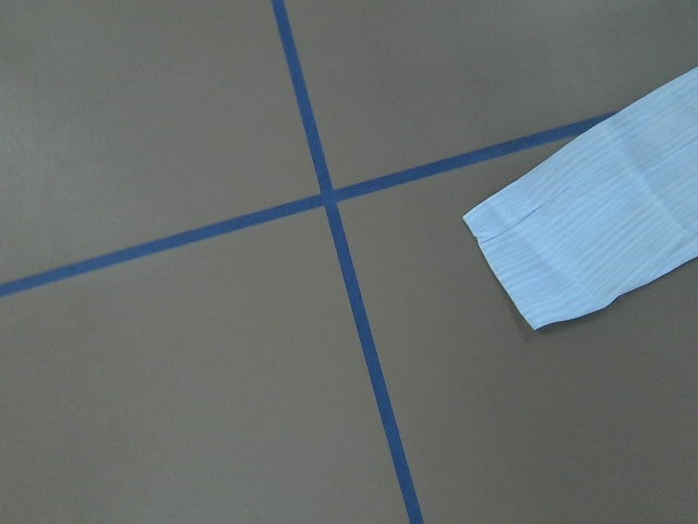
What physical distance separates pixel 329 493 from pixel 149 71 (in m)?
0.365

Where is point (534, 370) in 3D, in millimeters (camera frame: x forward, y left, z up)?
(383, -140, -80)

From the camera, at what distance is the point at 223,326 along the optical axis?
0.394m

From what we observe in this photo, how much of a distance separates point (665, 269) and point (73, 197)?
466mm

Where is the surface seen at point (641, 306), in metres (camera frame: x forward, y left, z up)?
(0.385, -0.222, -0.031)

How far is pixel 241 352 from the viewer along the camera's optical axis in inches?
15.42

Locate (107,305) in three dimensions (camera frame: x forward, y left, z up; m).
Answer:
(0.399, 0.190, -0.032)

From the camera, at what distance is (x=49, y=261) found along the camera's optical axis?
404mm

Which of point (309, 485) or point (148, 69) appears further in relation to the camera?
point (148, 69)

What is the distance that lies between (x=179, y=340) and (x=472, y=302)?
0.750 ft

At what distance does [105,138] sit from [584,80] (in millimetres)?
388

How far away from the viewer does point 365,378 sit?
0.386 metres

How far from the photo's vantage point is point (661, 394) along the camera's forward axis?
377mm

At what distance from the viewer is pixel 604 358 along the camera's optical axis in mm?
382

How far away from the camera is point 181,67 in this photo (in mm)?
417

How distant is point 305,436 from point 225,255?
152mm

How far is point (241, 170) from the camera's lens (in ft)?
1.330

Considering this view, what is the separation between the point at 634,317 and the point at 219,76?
37.7 centimetres

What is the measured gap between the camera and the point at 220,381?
390 millimetres
